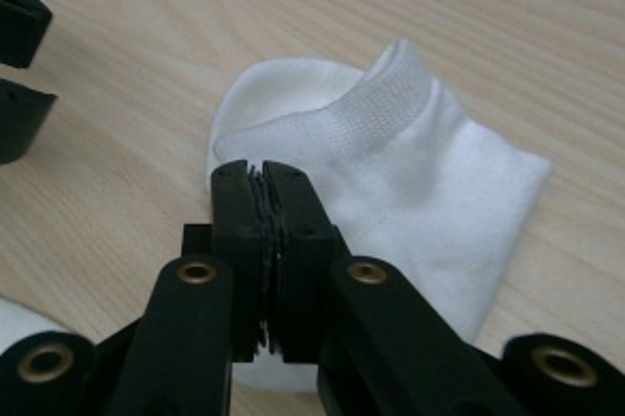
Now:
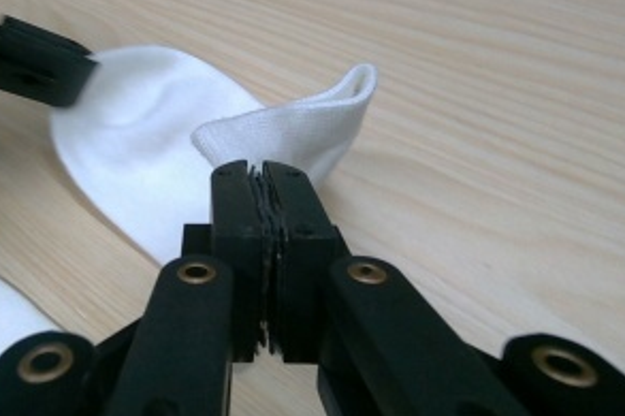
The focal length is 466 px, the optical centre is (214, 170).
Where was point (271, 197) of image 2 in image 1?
on the gripper
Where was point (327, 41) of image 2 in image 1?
[509, 54]
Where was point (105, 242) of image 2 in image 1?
hidden
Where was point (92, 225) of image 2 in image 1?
hidden
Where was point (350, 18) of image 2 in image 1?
[538, 24]
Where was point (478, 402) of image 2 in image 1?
on the gripper
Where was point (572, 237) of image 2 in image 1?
out of view
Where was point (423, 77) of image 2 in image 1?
out of view
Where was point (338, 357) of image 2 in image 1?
on the gripper
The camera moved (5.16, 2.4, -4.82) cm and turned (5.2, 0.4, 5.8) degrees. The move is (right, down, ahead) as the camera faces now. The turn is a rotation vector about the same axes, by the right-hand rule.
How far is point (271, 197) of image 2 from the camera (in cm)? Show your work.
Match in image 1: it moves with the camera, so can't triangulate
Estimated depth ≈ 8.9 cm
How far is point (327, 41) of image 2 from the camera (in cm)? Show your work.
Match in image 1: (509, 54)
Lens distortion: small
Corrected for the turn = (509, 54) rotated by (-5.2, -0.4, -5.8) degrees = (488, 70)
Shift in x = 488 − 327 = 161 px
Pixels from centre = 488 − 214 = 274 px
Depth = (focal length × move right − pixels from centre × move ahead) ÷ shift = (466 × 5.16 − 274 × (-4.82)) ÷ 161 = (2404.56 − (-1320.68)) ÷ 161 = 3725.24 ÷ 161 = 23.1 cm
